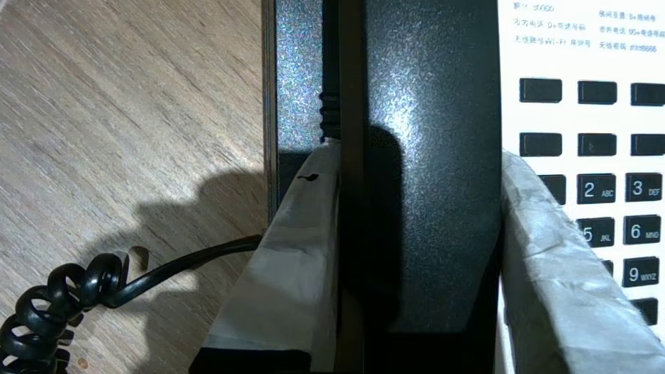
Say the depth of the long black plastic phone handset at pixel (428, 98). Report lengths in m. Round it. Digits only.
0.09

Can you tell me which is farther away, pixel (445, 116) or pixel (123, 362)?
pixel (123, 362)

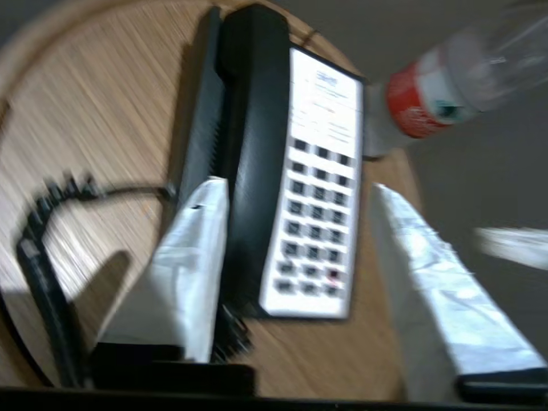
Say the depth of the handset at pixel (253, 170). Report lengths in m. Round it. Digits only.
0.22

